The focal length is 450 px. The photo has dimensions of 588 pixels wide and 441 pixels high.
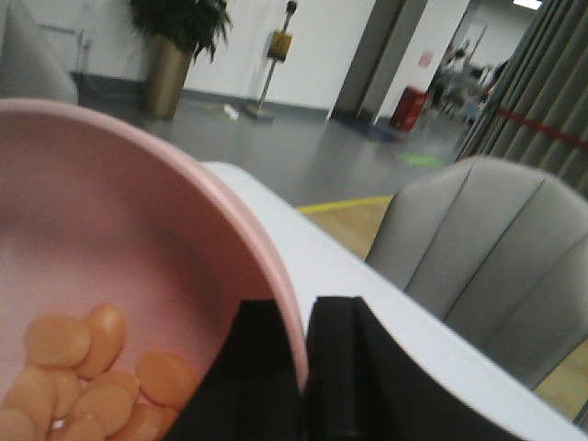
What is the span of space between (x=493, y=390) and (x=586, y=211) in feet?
1.996

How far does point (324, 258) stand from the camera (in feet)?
2.195

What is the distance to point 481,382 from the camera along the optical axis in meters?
0.540

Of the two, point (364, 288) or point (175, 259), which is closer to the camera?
point (175, 259)

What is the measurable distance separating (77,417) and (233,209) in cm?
10.9

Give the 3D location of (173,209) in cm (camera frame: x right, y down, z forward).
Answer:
(-3.9, 0.0, 15.0)

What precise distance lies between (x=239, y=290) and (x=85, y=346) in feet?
0.196

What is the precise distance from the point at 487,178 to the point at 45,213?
1.032 m

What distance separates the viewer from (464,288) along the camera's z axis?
3.490 feet

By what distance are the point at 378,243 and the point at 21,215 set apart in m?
0.983

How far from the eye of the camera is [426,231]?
1059 mm

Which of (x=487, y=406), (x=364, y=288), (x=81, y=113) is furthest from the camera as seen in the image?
(x=364, y=288)

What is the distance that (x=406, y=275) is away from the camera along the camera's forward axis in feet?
3.605

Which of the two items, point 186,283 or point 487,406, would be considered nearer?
point 186,283

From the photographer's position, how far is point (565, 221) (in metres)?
0.955

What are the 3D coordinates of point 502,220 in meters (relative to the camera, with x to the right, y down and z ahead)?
(0.475, 0.025, 1.027)

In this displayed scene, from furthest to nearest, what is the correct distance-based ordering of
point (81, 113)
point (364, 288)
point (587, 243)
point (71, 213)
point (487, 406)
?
point (587, 243)
point (364, 288)
point (487, 406)
point (71, 213)
point (81, 113)

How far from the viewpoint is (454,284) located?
1068 millimetres

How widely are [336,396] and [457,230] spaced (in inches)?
40.95

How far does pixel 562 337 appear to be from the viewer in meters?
0.851

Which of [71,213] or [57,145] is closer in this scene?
[57,145]

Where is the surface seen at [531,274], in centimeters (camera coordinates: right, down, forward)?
(50.4, 13.5, 95.7)

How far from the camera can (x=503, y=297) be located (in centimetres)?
98.9
